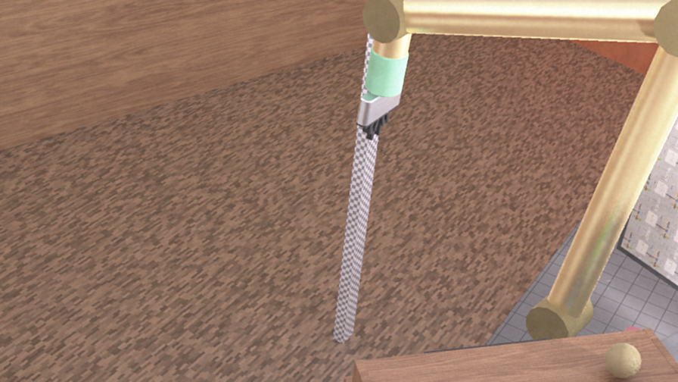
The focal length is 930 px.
Could you estimate how far the ball @ (623, 360) is from the camera (feet)? Answer: It's roughly 3.5 feet from the lens.
Find the depth of point (644, 251). I need it in feet. Answer: 5.9 feet.
What is the distance between point (644, 251) and the ball @ (623, 360), measured point to point (feet)? Answer: It's about 2.6 feet.
Q: distance between point (541, 346) and point (595, 291) (feet)? Answer: ~2.8 feet
Need the farther of point (200, 356) and point (541, 346) from the camera. Answer: I'd go with point (200, 356).
